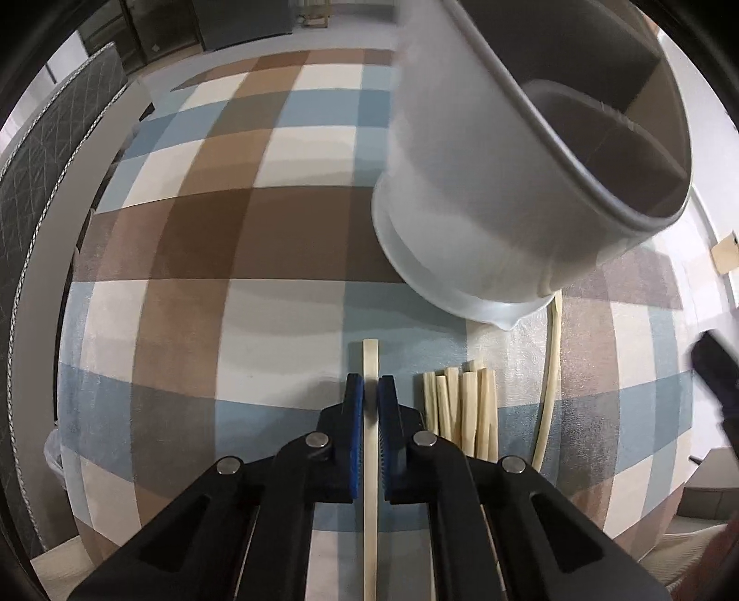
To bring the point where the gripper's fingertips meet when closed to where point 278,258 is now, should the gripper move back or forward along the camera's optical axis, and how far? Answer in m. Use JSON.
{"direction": "forward", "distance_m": 0.020}

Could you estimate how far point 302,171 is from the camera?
0.169m

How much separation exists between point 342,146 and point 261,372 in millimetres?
159

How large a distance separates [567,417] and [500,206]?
14.8 cm

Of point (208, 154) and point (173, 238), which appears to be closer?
point (173, 238)

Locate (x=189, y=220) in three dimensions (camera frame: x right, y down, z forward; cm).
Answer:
(-11.9, -6.3, 15.5)

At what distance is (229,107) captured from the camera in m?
0.189

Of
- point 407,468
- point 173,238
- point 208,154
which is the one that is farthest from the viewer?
point 208,154

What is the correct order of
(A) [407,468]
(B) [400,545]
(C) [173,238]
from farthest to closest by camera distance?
(C) [173,238] → (B) [400,545] → (A) [407,468]

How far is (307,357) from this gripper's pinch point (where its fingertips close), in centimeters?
3.4

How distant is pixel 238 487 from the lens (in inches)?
2.39

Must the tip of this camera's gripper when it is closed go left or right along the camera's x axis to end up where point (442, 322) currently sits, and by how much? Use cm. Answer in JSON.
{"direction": "right", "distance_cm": 3.9}

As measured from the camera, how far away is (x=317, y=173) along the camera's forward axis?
6.64 inches

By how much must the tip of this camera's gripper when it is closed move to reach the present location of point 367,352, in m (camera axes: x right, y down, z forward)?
(0.000, -0.017, 0.008)

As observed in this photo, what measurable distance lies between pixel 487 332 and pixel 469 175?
10.4 cm

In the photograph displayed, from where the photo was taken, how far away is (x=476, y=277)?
10.1 centimetres

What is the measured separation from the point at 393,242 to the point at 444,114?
81 mm

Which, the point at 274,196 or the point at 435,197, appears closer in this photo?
the point at 435,197

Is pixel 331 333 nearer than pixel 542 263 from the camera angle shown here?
No

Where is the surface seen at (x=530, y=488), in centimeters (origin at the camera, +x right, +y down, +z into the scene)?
(4.4, 4.6, 5.7)

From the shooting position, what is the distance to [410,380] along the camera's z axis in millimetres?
138

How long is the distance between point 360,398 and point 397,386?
0.030 metres

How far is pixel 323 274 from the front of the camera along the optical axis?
150 millimetres

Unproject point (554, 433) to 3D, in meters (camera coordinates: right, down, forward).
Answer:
(0.111, 0.071, 0.134)

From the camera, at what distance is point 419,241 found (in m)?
0.109

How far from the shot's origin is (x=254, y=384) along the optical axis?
0.132 metres

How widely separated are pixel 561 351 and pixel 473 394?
0.231 ft
